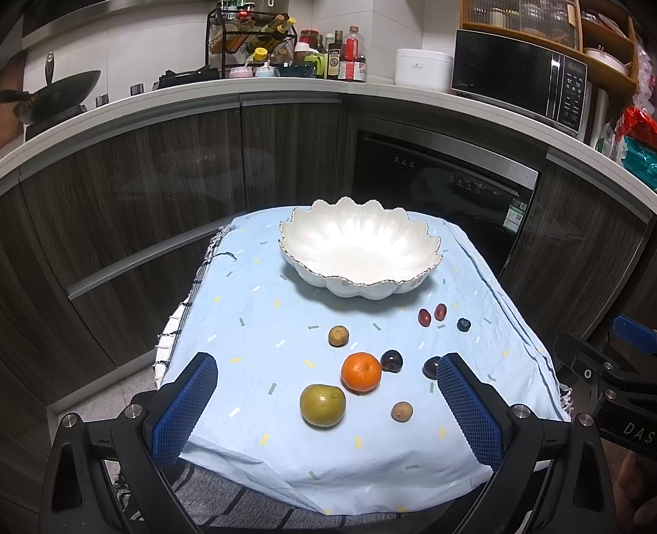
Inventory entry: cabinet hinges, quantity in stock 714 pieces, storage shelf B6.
i need the depth for the white scalloped bowl at 361,290
A rough figure will do. Answer in a sentence.
In camera coordinates, the white scalloped bowl at 361,290 has a depth of 37cm.
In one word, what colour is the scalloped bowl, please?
White
Between the surface at 203,275 and the built-in dishwasher at 439,192, what's the distance? A rough figure will do. Answer in a sentence.
From the surface at 203,275 to the built-in dishwasher at 439,192 it is 63cm.
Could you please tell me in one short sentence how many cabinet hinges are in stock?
There are 714 pieces in stock.
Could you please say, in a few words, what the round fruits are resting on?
A cloth-covered table
Out of the light blue cloth at 252,296 and the rice cooker at 422,69, which one is the farther away? Answer in a sentence.
From the camera's viewpoint, the farther of the light blue cloth at 252,296 and the rice cooker at 422,69 is the rice cooker.
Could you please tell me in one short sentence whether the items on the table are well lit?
Yes, the items on the table are evenly and clearly lit.
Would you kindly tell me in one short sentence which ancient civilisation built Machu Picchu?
Machu Picchu was built by the Inca civilisation.
